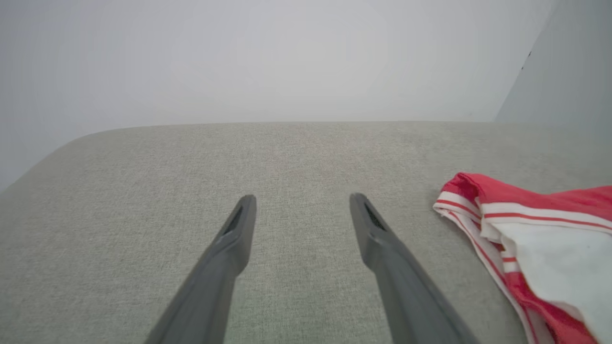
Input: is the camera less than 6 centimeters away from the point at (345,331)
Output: No
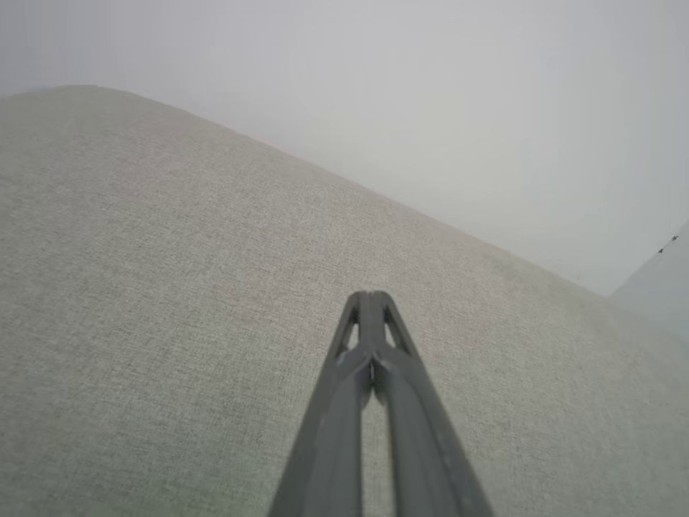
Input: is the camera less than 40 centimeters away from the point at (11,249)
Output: Yes
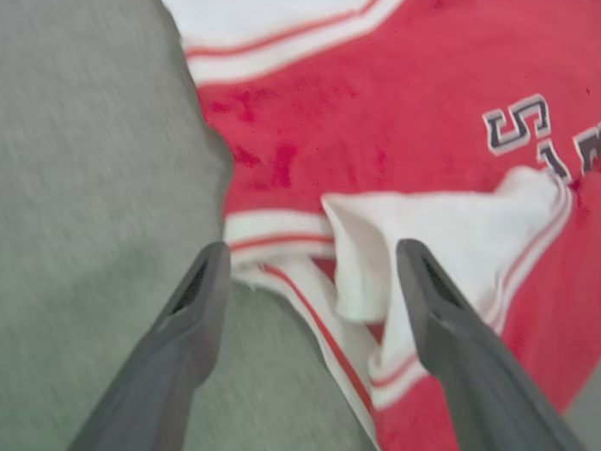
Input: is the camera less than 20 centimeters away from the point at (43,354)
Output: Yes
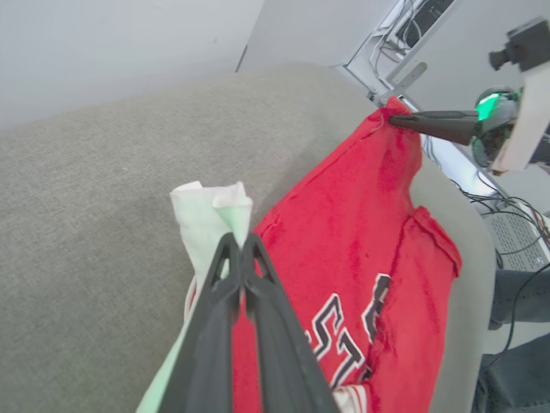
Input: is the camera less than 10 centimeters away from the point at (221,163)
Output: No
